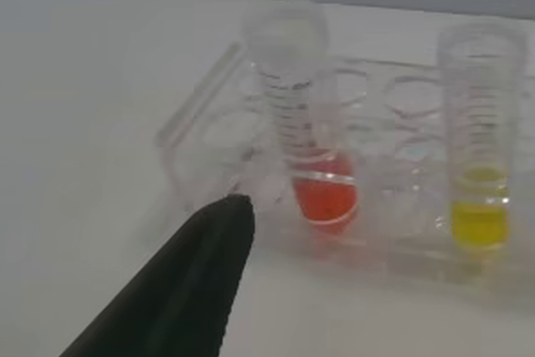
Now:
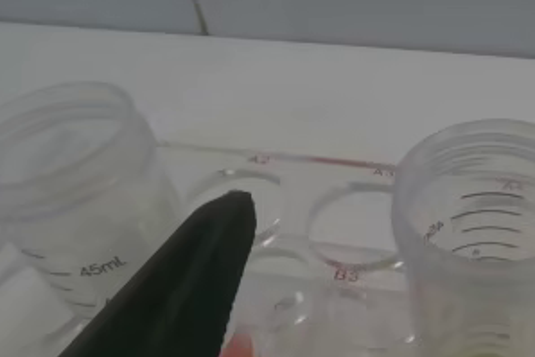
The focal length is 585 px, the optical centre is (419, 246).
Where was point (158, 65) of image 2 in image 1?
[252, 19]
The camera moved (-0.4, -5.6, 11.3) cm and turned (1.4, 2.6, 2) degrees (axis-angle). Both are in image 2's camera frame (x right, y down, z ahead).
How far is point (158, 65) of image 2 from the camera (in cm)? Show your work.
Same point in image 1: (252, 19)
Lens distortion: small
Without the rotation = (252, 19) rotated by (-1.4, -2.6, -2) degrees = (217, 39)
Parallax in x = 217 - 158 = 59 px
Pixels from centre = 217 - 419 = -202 px
Depth = (focal length × move right - pixels from centre × move ahead) / parallax = (585 × (-0.4) - (-202) × 11.3) / 59 = (-234 - (-2282.6)) / 59 = 2048.6 / 59 = 34.7 cm
